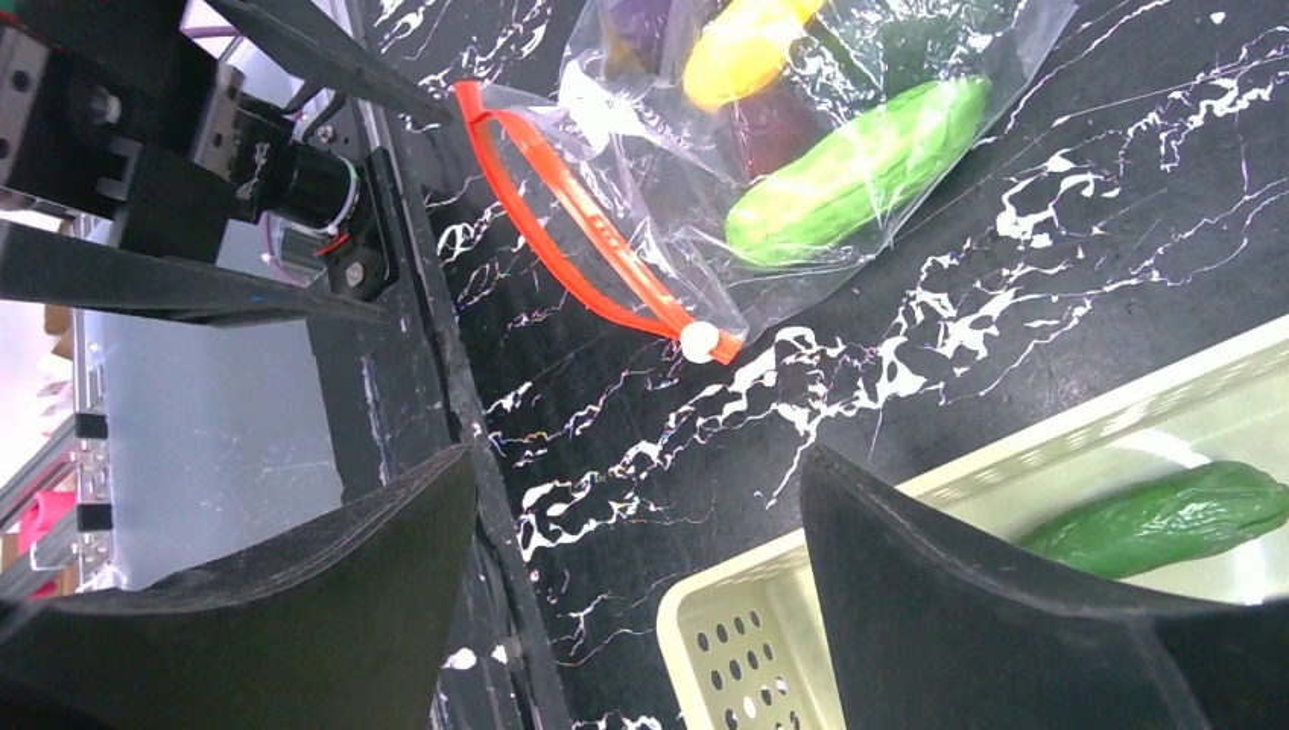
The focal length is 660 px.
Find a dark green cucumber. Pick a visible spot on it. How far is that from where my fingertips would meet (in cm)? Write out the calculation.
Where the fingertips would meet: at (637, 456), depth ≈ 14.9 cm
Dark green cucumber: at (1215, 505), depth ≈ 21.3 cm
Ahead = object depth − fingertip depth = 21.3 − 14.9 = 6.4 cm
Right of the fingertips ≈ 18.8 cm
Down from the fingertips ≈ 2.5 cm
Total distance = √(ahead² + right² + down²) = √(6.4² + 18.8² + 2.5²) = 20.0 cm
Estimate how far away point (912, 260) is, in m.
0.306
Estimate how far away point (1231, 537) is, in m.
0.212
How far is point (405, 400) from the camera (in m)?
0.481
